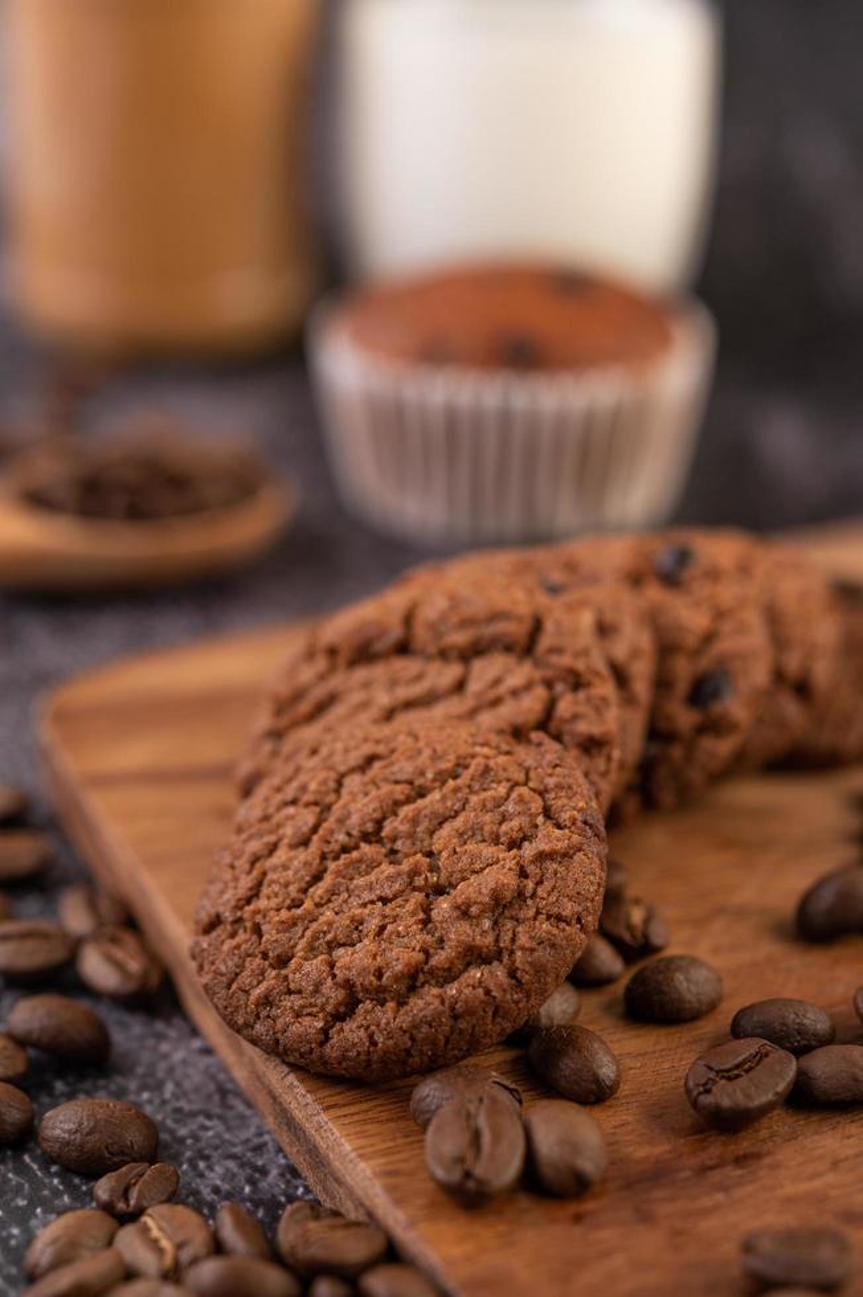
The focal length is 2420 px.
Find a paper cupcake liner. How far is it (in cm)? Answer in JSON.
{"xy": [510, 441], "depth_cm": 43.0}
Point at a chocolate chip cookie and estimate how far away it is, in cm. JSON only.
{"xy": [400, 895], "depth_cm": 26.2}
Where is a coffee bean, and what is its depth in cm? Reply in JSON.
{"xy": [475, 1146], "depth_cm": 24.1}
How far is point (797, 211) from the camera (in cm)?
59.2
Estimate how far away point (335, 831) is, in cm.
27.0
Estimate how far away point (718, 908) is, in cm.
29.0
